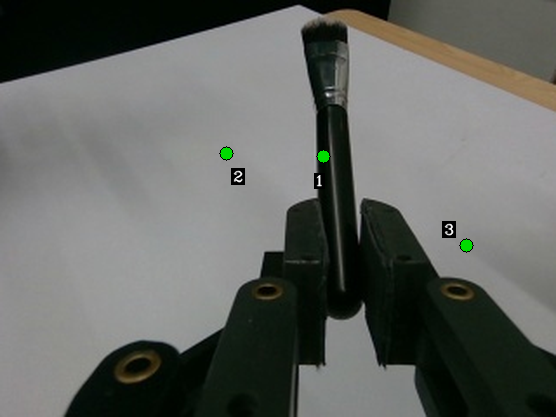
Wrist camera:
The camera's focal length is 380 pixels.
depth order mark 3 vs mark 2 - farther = mark 2
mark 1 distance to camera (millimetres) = 102
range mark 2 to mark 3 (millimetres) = 187
